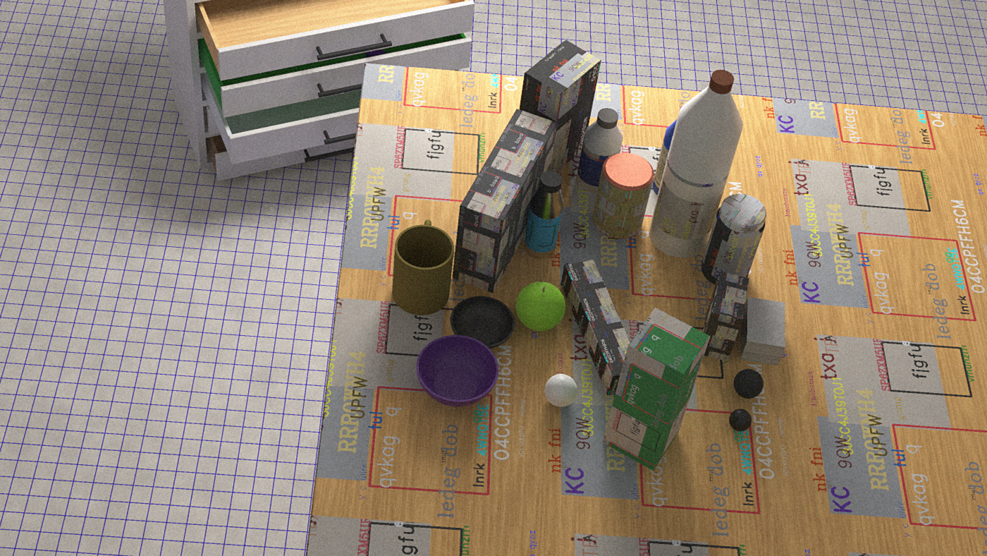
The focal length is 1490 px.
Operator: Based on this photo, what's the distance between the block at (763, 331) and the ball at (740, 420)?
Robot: 0.15 m
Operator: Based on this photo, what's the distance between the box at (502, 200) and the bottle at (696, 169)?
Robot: 0.27 m
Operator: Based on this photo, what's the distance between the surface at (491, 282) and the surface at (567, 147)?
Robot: 0.28 m
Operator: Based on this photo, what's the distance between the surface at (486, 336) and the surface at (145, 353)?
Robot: 1.26 m
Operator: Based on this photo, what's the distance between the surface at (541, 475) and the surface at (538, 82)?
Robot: 0.57 m
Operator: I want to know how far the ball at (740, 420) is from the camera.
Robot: 1.94 m
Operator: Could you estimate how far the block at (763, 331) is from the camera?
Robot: 2.02 m
